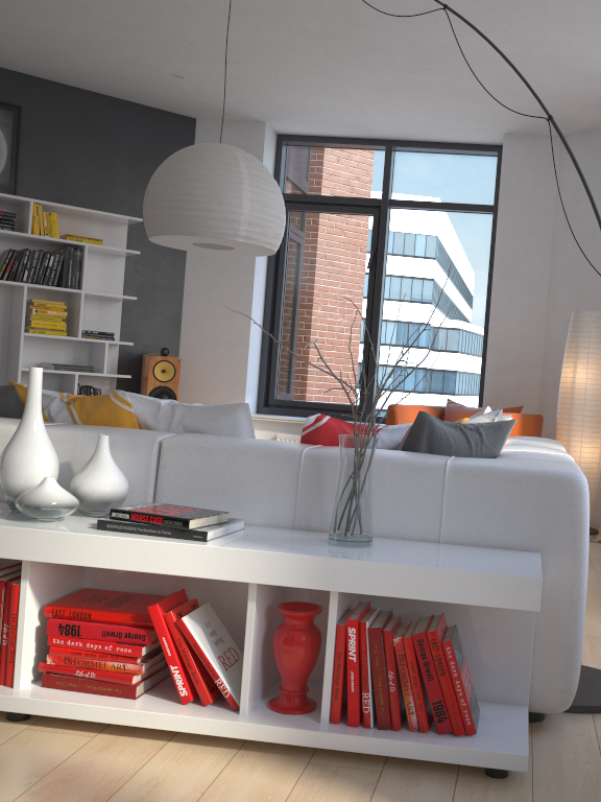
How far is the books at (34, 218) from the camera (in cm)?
665.4
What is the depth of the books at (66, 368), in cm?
693.2
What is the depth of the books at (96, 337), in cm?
701.6
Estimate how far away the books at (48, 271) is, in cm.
676.3
